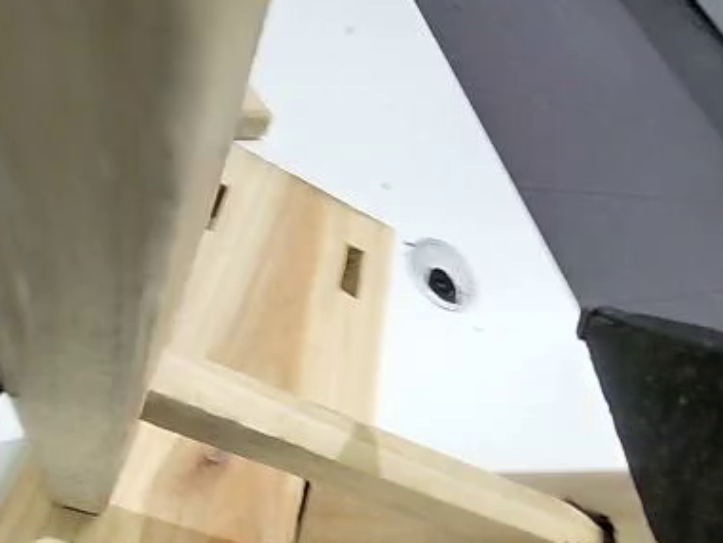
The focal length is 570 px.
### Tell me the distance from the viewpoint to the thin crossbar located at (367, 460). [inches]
5.0 inches

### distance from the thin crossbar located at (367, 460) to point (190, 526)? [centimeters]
12.0 centimeters

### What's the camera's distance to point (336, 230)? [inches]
13.2 inches

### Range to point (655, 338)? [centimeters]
8.8 centimeters

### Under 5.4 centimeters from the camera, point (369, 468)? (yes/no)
no

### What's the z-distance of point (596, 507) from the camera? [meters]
0.155 meters

